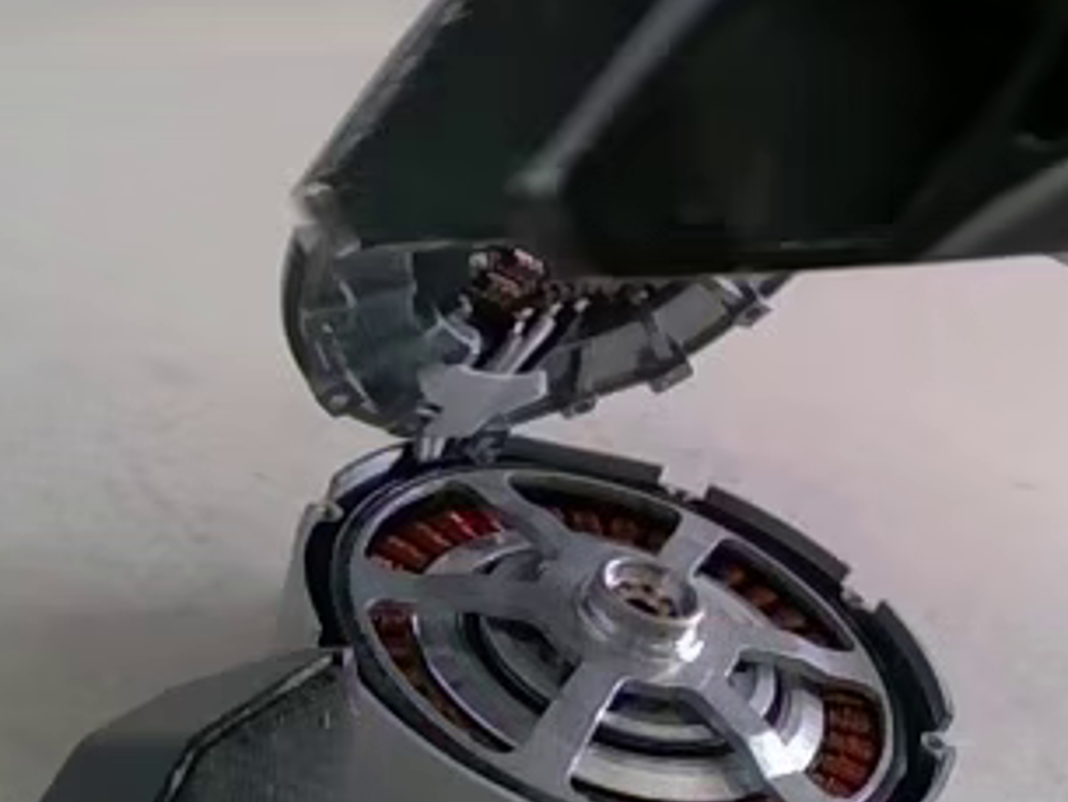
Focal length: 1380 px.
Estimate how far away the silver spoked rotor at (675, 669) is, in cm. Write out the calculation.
Actual span ~ 8.1 cm
Edge pixels: (344, 600), (899, 716)
Apparent span = sqrt((899 - 344)**2 + (716 - 600)**2) = 567 px
Distance from the camera = focal length * actual span / apparent span = 1380 * 8.1 / 567 = 19.7 cm
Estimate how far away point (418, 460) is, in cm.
20.3
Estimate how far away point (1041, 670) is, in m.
0.295
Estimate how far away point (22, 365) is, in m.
0.256
